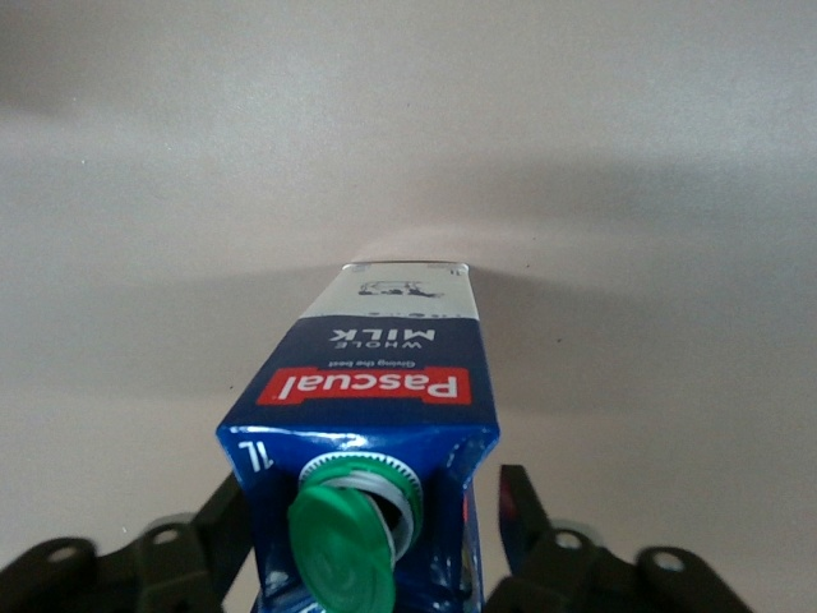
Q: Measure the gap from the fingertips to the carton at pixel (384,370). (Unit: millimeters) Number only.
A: 48
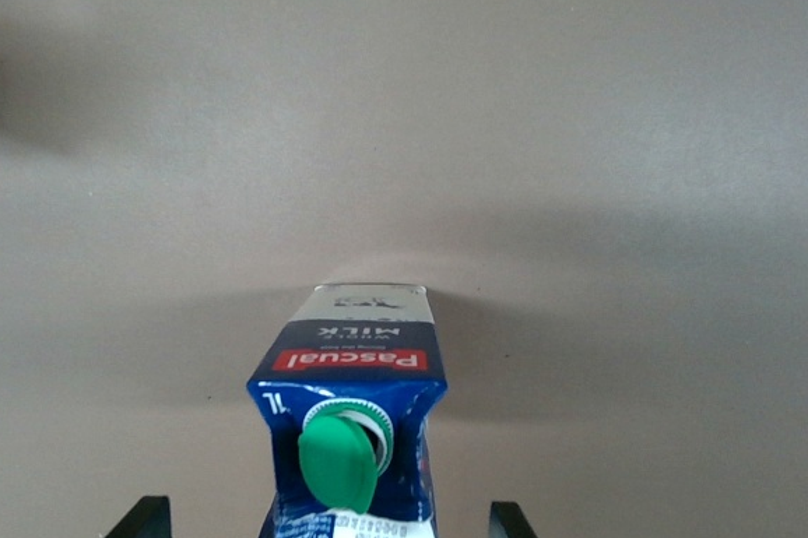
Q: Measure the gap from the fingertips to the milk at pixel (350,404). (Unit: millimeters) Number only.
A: 42
